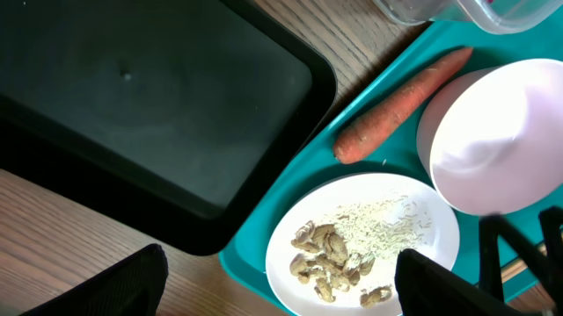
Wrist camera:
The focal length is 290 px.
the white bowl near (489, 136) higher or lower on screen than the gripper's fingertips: higher
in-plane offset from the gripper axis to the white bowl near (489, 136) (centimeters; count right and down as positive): (18.4, 2.1)
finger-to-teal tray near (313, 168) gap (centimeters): 16.4
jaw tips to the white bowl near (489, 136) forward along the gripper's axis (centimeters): 16.4
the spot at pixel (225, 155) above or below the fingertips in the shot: above
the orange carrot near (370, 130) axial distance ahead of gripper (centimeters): 13.3
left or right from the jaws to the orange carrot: right
